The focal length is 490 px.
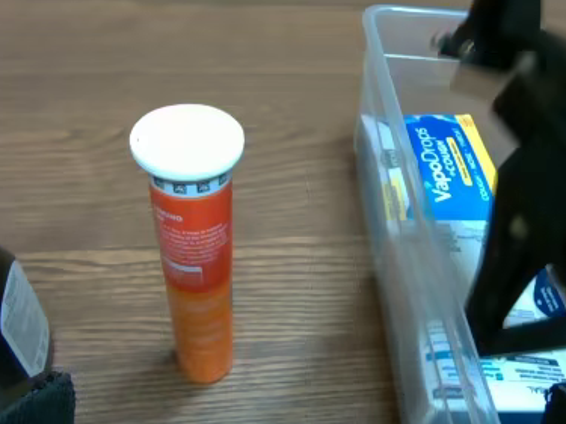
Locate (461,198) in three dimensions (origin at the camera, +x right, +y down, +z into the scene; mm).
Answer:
(107, -8, 290)

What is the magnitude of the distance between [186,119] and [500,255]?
0.384ft

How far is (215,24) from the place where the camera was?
1.721 feet

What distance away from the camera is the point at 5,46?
1.519ft

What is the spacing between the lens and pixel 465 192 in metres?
0.294

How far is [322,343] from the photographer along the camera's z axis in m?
0.257

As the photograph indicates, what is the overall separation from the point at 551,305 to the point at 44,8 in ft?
1.779

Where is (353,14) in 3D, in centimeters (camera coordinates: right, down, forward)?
(8.3, -22.9, 57.2)

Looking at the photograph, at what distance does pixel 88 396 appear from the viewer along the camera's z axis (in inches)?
9.05

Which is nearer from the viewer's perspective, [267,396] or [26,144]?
[267,396]

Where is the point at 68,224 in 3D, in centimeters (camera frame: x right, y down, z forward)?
(-13.2, 0.8, 30.8)

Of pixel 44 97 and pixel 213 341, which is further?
pixel 44 97

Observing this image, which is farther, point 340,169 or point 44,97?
point 44,97

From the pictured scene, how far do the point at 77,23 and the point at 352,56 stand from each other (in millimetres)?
277

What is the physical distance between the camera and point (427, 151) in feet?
1.044

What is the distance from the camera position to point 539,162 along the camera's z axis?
0.139m

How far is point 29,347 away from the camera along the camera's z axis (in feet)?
0.689

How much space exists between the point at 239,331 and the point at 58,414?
0.172m

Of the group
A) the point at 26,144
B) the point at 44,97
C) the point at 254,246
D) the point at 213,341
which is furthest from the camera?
the point at 44,97

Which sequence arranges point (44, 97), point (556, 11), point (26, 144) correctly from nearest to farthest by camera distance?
point (26, 144) < point (44, 97) < point (556, 11)

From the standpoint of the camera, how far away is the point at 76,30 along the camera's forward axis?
1.617ft

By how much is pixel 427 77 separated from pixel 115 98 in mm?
250

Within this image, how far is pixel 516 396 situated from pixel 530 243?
0.249 ft
